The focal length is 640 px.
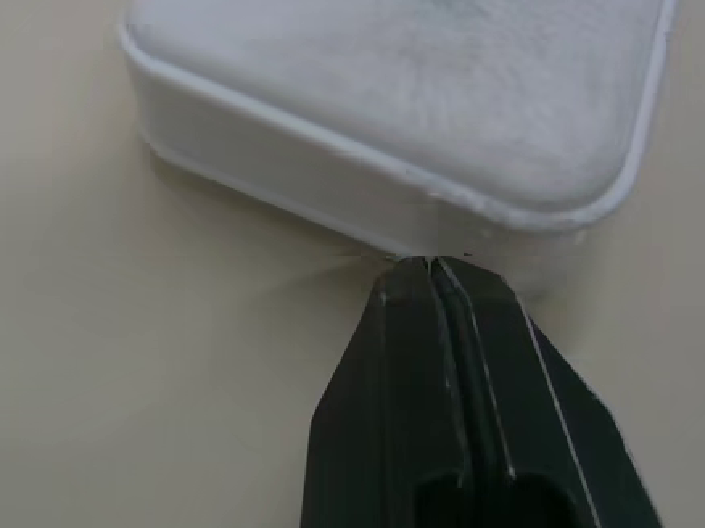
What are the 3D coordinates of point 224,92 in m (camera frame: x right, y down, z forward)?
(-0.019, -0.025, 0.093)

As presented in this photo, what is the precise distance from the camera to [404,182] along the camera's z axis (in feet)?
0.30

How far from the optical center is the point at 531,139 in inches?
3.56

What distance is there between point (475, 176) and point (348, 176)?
1.9cm

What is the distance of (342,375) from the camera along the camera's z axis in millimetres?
71

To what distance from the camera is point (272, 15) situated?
9.7 cm

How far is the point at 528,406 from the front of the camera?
6.1cm

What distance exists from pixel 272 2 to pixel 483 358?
0.07m

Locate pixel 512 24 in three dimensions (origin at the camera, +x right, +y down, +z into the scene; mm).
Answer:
(26, -39, 101)

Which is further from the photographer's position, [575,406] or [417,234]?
[417,234]

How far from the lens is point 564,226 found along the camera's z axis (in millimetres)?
89

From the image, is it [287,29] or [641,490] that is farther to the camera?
[287,29]

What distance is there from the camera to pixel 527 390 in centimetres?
6.3

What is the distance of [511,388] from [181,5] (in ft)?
0.25

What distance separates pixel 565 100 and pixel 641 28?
2.6 centimetres

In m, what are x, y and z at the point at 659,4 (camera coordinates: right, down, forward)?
(0.056, -0.047, 0.111)

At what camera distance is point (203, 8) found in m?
0.10

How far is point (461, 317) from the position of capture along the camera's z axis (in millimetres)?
71

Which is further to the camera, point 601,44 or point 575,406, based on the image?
point 601,44

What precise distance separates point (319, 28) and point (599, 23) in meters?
0.05

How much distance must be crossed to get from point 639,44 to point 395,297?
0.07 meters
